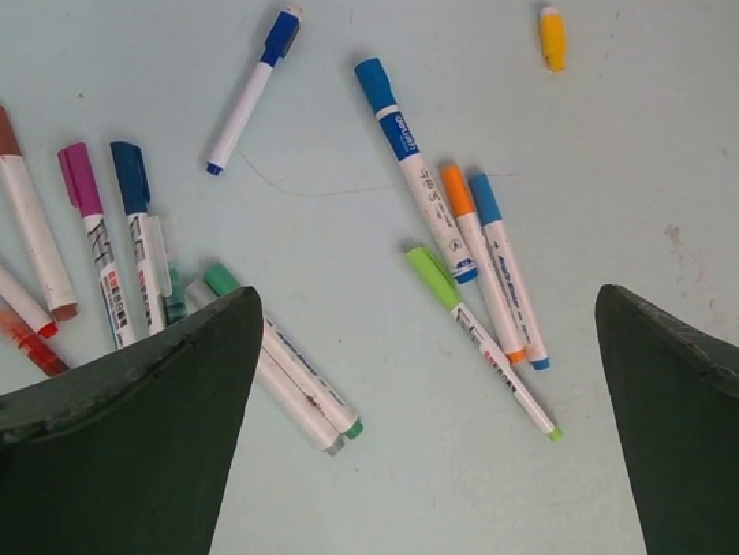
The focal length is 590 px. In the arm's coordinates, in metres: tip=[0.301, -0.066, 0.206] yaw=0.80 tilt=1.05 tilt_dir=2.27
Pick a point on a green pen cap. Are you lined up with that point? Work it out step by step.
Green pen cap: pixel (424, 264)
Spot straight below the gripper: (375, 313)
Gap right in the image ≈ 0.027 m
Gap up in the image ≈ 0.028 m
Image right, in the arm's axes = (cos(yaw), sin(yaw)) = (cos(0.80), sin(0.80)) = (0.697, 0.717)
Image up, in the arm's axes = (-sin(yaw), cos(yaw)) = (-0.717, 0.697)
Move = gap right · image right + gap up · image up = 0.027 · (0.697, 0.717) + 0.028 · (-0.717, 0.697) = (-0.001, 0.039) m
Goal = tip + move = (0.301, -0.066) + (-0.001, 0.039) = (0.300, -0.027) m
Length of the move = √((-0.001)² + 0.039²) = 0.039 m
Lined up (within 0.02 m)? 0.039 ≥ 0.02, so no
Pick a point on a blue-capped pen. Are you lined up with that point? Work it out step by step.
Blue-capped pen: pixel (279, 38)
Spot straight below the gripper: (375, 313)
Gap right in the image ≈ -0.059 m
Gap up in the image ≈ 0.156 m
Image right, in the arm's axes = (cos(yaw), sin(yaw)) = (cos(0.80), sin(0.80)) = (0.697, 0.717)
Image up, in the arm's axes = (-sin(yaw), cos(yaw)) = (-0.717, 0.697)
Move = gap right · image right + gap up · image up = -0.059 · (0.697, 0.717) + 0.156 · (-0.717, 0.697) = (-0.153, 0.066) m
Goal = tip + move = (0.301, -0.066) + (-0.153, 0.066) = (0.148, 0.000) m
Length of the move = √((-0.153)² + 0.066²) = 0.167 m
Lined up (within 0.02 m)? 0.167 ≥ 0.02, so no
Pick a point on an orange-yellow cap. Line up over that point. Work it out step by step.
Orange-yellow cap: pixel (452, 175)
Spot straight below the gripper: (375, 313)
Gap right in the image ≈ 0.044 m
Gap up in the image ≈ 0.081 m
Image right, in the arm's axes = (cos(yaw), sin(yaw)) = (cos(0.80), sin(0.80)) = (0.697, 0.717)
Image up, in the arm's axes = (-sin(yaw), cos(yaw)) = (-0.717, 0.697)
Move = gap right · image right + gap up · image up = 0.044 · (0.697, 0.717) + 0.081 · (-0.717, 0.697) = (-0.027, 0.088) m
Goal = tip + move = (0.301, -0.066) + (-0.027, 0.088) = (0.274, 0.022) m
Length of the move = √((-0.027)² + 0.088²) = 0.092 m
Lined up before moving (within 0.02 m)? 0.092 ≥ 0.02, so no
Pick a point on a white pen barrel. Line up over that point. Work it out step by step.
White pen barrel: pixel (37, 237)
Spot straight below the gripper: (375, 313)
Gap right in the image ≈ -0.178 m
Gap up in the image ≈ 0.039 m
Image right, in the arm's axes = (cos(yaw), sin(yaw)) = (cos(0.80), sin(0.80)) = (0.697, 0.717)
Image up, in the arm's axes = (-sin(yaw), cos(yaw)) = (-0.717, 0.697)
Move = gap right · image right + gap up · image up = -0.178 · (0.697, 0.717) + 0.039 · (-0.717, 0.697) = (-0.152, -0.100) m
Goal = tip + move = (0.301, -0.066) + (-0.152, -0.100) = (0.149, -0.166) m
Length of the move = √((-0.152)² + (-0.100)²) = 0.182 m
Lined up before moving (within 0.02 m)? 0.182 ≥ 0.02, so no
